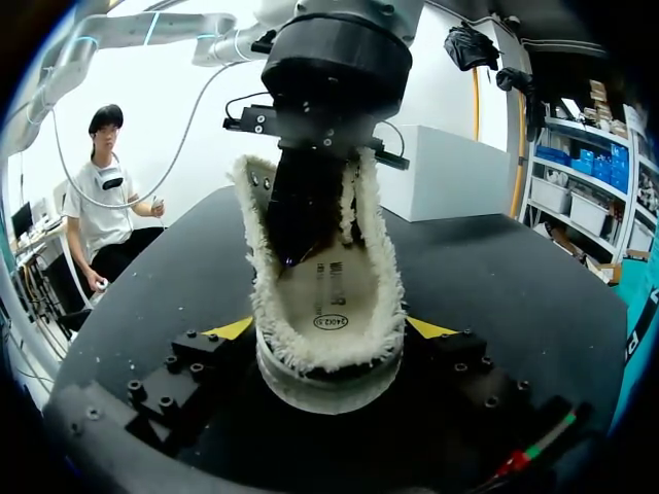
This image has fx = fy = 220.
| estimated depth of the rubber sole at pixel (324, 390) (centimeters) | 6.8 |
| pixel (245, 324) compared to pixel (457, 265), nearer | pixel (245, 324) |
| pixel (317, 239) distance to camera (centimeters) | 16.1 |
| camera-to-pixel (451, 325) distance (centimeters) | 12.3 |
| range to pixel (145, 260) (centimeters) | 19.6 |
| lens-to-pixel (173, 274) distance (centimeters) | 17.4 |
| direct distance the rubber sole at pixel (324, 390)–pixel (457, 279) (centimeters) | 15.7 |
